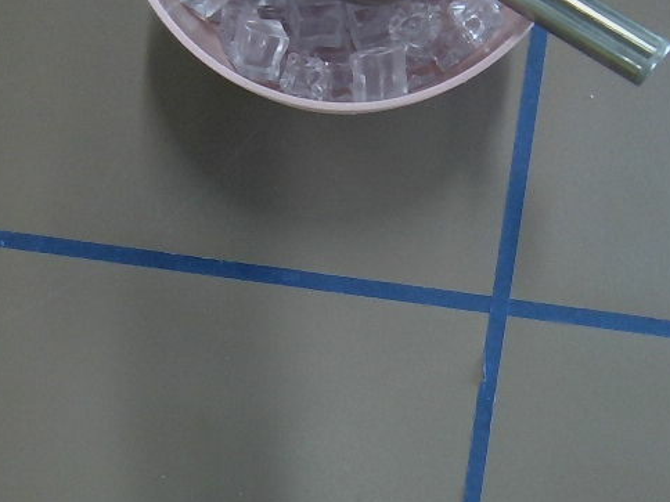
Which one's further back, the spot at pixel (397, 315) or the spot at pixel (445, 44)?
A: the spot at pixel (445, 44) B: the spot at pixel (397, 315)
Answer: B
What's the z-distance of the spot at pixel (278, 107) from the camera?
A: 10 cm B: 72 cm C: 37 cm D: 19 cm
Answer: C
Calculate the distance from the spot at pixel (278, 107) to the spot at pixel (445, 44).
A: 19 cm B: 10 cm
Answer: B
How far apart, point to point, are the spot at pixel (562, 192) and the spot at pixel (397, 315)?
A: 12 cm B: 23 cm
Answer: A
Kindly provide the distance between the spot at pixel (625, 187) and the spot at pixel (62, 35).
A: 33 cm B: 21 cm
Answer: A
How far away does the spot at pixel (658, 498) sit from the point where this was shot?
A: 176 cm B: 37 cm C: 81 cm D: 386 cm
Answer: B
How much distance separates the camera from the spot at pixel (62, 35)?
A: 8 cm B: 17 cm C: 37 cm
Answer: C
What's the distance from my viewpoint to the spot at pixel (562, 192)?
A: 102 cm B: 168 cm C: 37 cm D: 61 cm
Answer: C
